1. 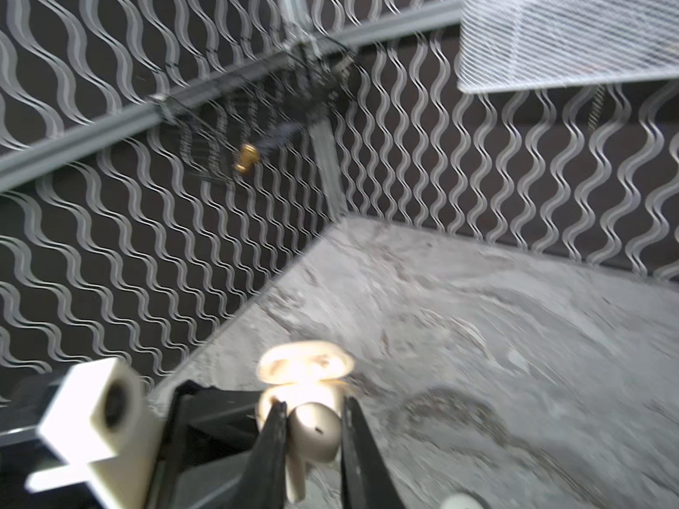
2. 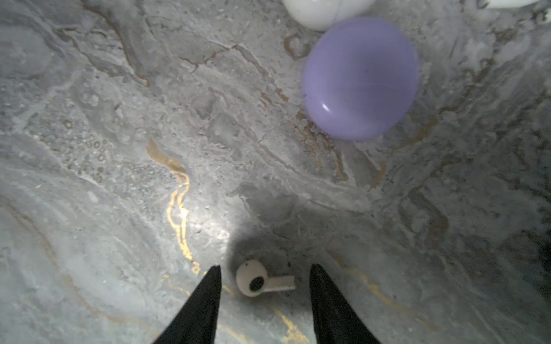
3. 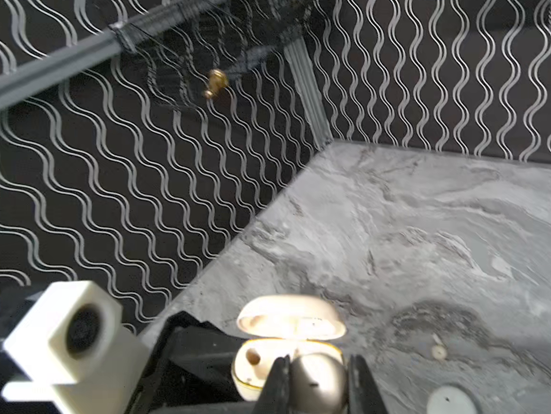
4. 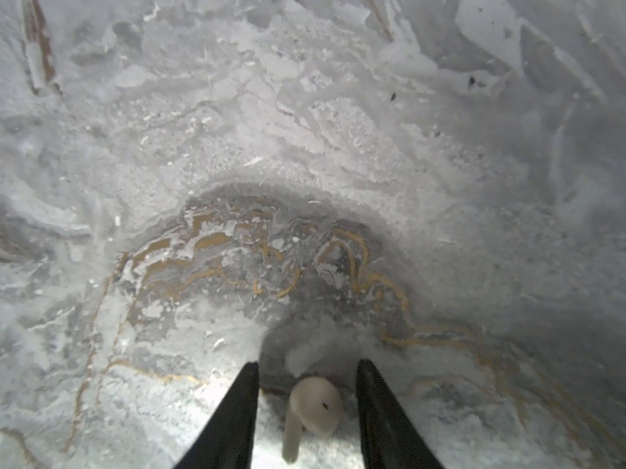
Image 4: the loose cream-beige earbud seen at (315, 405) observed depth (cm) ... 9.2
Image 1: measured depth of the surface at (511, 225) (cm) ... 62.3
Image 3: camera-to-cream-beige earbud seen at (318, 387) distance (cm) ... 9.0
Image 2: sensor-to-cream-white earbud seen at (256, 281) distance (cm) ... 10.0
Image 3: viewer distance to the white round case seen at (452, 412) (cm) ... 31.0
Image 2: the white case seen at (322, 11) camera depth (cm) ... 8.2
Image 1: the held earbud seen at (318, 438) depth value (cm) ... 9.1
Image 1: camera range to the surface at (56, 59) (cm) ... 34.5
